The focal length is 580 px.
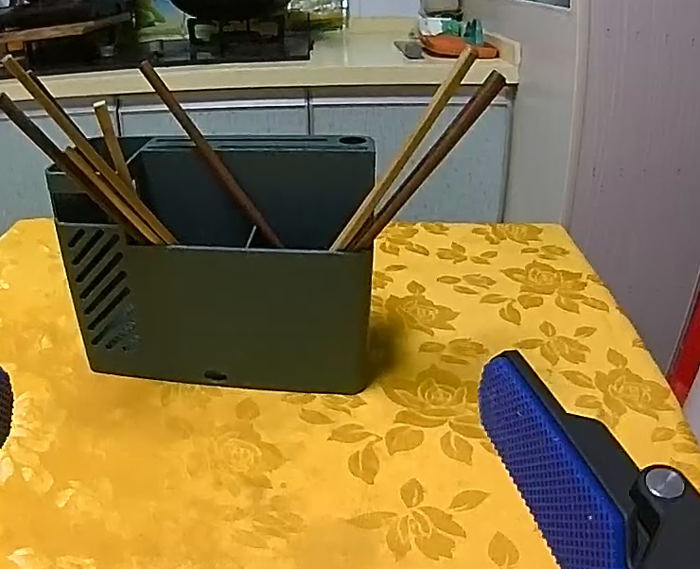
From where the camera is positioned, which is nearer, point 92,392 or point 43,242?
point 92,392

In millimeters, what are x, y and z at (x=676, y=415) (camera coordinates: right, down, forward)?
(242, 102, 372)

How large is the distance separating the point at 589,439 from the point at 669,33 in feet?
2.79

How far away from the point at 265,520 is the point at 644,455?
24.5cm

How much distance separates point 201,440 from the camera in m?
0.36

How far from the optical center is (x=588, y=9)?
0.69 meters

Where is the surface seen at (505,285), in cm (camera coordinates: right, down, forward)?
(14.6, 0.4, 53.3)

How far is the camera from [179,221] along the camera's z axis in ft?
1.26

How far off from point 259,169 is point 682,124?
0.74m

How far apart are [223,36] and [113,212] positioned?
3.281 feet

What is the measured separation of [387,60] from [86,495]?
36.99 inches

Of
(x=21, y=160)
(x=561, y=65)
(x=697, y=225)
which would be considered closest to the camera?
(x=561, y=65)

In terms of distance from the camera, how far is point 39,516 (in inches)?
11.31

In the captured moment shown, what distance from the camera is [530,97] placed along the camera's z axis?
94.7 cm

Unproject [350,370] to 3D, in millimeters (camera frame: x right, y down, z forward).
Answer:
(1, 58, 393)

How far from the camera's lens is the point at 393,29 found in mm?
1442

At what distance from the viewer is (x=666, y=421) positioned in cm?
36.8

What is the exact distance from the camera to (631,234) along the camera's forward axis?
870 millimetres

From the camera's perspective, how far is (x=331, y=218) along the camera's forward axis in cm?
38.1

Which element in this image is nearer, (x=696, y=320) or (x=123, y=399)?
(x=123, y=399)

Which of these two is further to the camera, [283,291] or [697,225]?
[697,225]

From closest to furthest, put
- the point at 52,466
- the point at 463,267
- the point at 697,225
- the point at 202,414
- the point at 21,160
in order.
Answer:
the point at 52,466 < the point at 202,414 < the point at 463,267 < the point at 697,225 < the point at 21,160

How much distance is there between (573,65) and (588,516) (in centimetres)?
81.0
